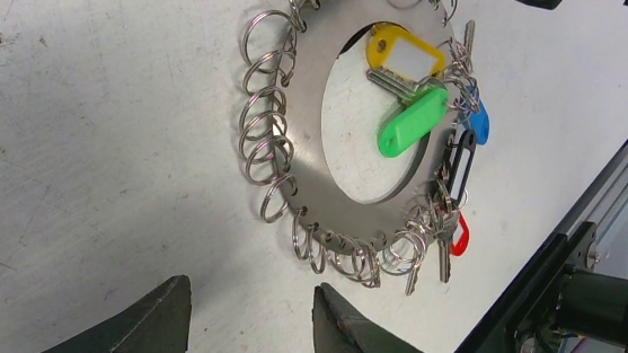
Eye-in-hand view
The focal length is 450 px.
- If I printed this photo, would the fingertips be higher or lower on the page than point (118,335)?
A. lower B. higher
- B. higher
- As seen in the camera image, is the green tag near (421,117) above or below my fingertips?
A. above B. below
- A. above
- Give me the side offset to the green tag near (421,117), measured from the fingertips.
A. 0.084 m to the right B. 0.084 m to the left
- A. 0.084 m to the right
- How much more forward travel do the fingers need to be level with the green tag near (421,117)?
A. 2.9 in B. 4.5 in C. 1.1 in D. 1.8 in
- B. 4.5 in
